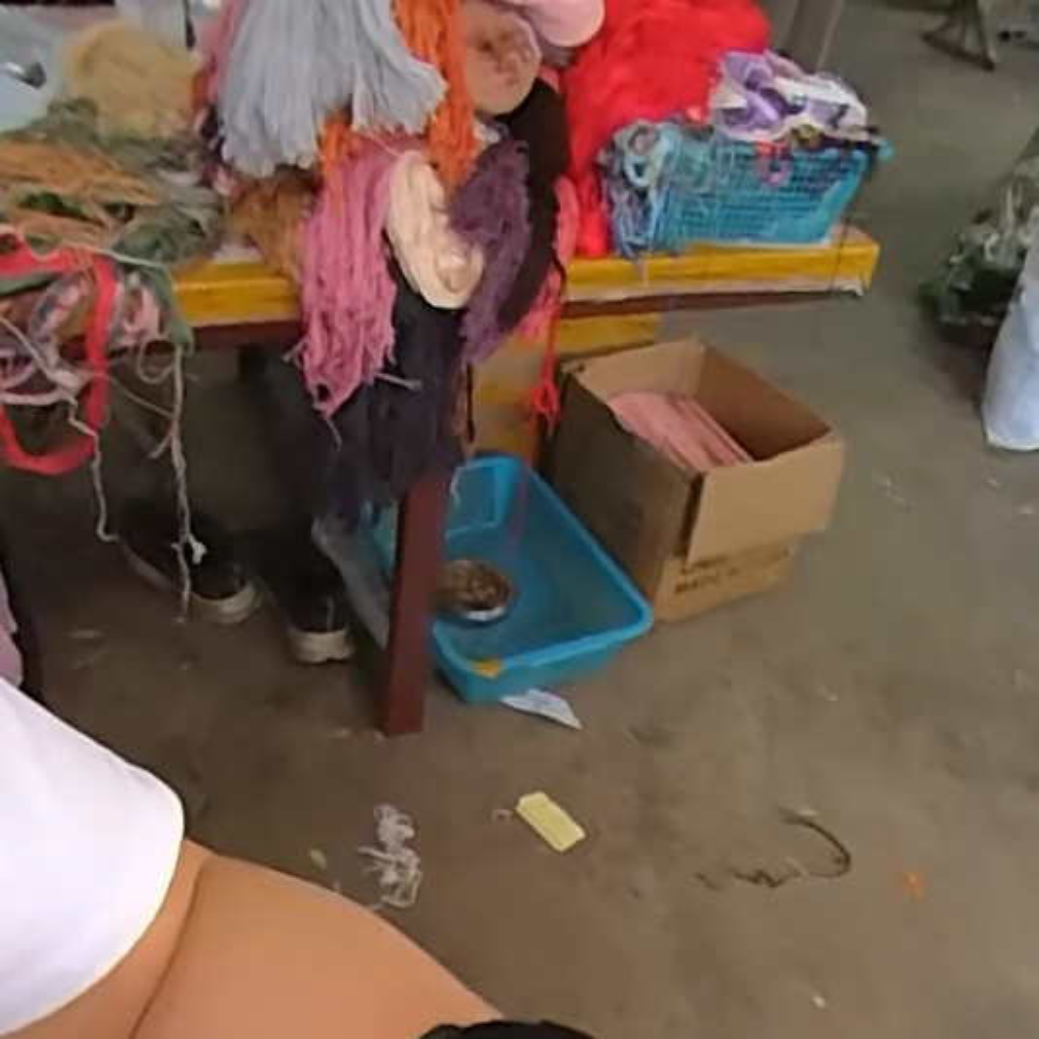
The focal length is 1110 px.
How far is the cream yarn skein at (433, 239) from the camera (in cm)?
99.0
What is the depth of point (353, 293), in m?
0.974
